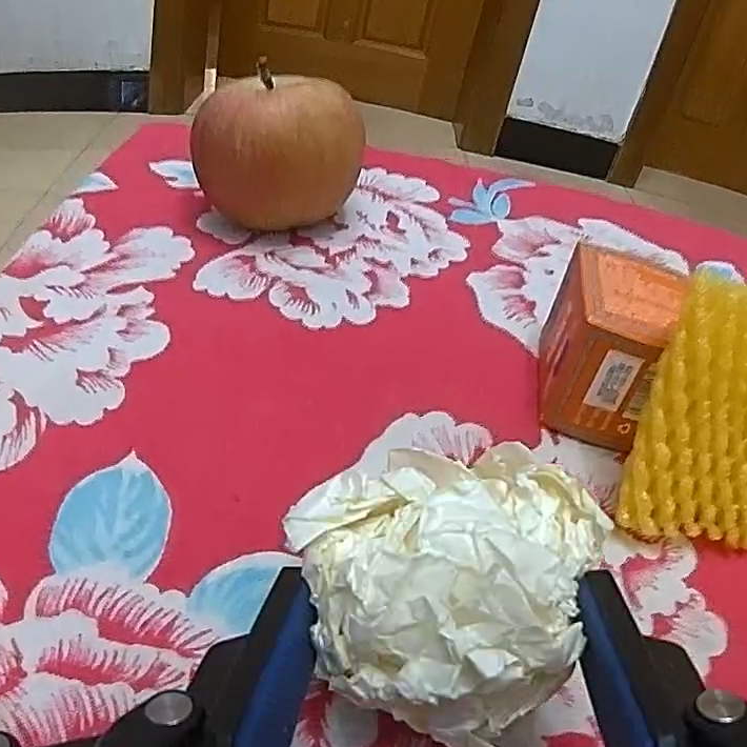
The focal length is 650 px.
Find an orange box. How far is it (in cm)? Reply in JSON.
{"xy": [605, 355], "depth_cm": 18.3}
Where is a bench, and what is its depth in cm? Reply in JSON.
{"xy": [274, 397], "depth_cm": 18.9}
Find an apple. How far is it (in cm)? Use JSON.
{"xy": [279, 152], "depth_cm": 21.3}
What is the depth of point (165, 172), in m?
0.27
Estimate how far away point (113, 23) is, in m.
1.31
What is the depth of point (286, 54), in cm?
170.9
